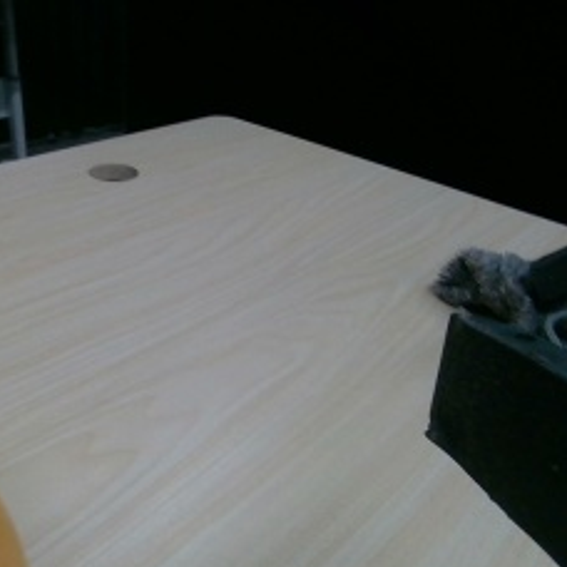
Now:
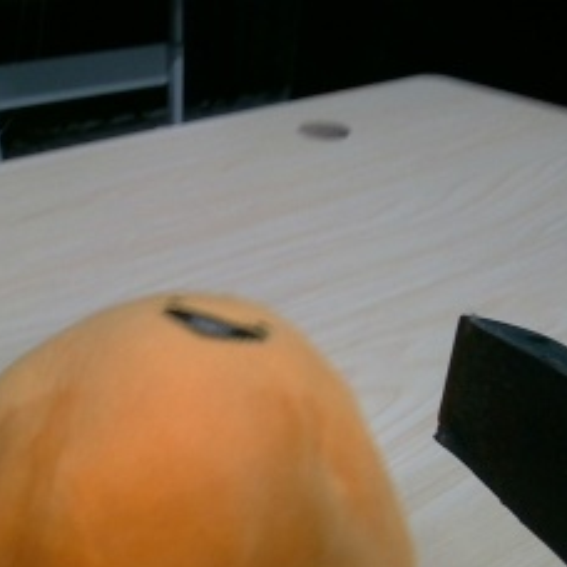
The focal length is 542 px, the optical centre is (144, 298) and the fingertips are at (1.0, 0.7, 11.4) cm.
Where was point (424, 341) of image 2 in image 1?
[170, 393]
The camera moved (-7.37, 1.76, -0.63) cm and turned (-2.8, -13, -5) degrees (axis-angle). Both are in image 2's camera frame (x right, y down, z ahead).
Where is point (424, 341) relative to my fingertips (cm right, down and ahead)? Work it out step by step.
In image 1: (170, 393)
Lens distortion: small
Without the rotation = (170, 393) rotated by (2.8, 13, 5) degrees = (288, 376)
Shift in x = 288 - 424 = -136 px
Pixels from centre = 288 - 144 = 144 px
Depth = (focal length × move right - pixels from centre × move ahead) / shift = (542 × (-7.37) - 144 × (-0.63)) / (-136) = (-3994.54 - (-90.72)) / (-136) = -3903.82 / (-136) = 28.7 cm
Right of the camera = (x - centre x) × depth / focal length = (424 - 144) × 28.7 / 542 = 14.8 cm
Down from the camera = (y - centre y) × depth / focal length = (341 - 298) × 28.7 / 542 = 2.3 cm
From the fingertips = (right, down, depth) - fingertips = (14.8, 2.3, 28.7) - (1.0, 0.7, 11.4) = (13.8, 1.6, 17.3) cm
Would closing now pinch that exact spot? no
